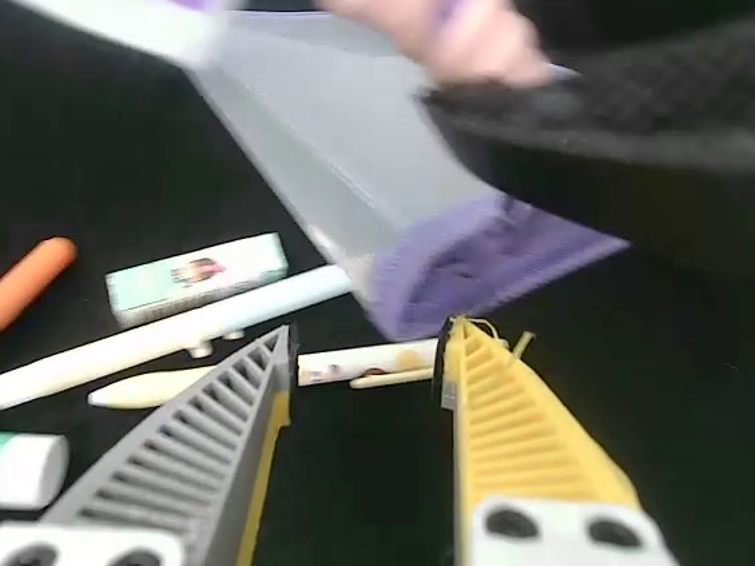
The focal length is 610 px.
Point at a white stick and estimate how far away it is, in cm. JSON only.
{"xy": [161, 335], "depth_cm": 21.1}
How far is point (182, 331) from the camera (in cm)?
21.1
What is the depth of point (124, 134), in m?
0.29
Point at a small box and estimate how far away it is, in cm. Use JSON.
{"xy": [198, 274], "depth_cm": 22.6}
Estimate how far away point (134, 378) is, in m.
0.21
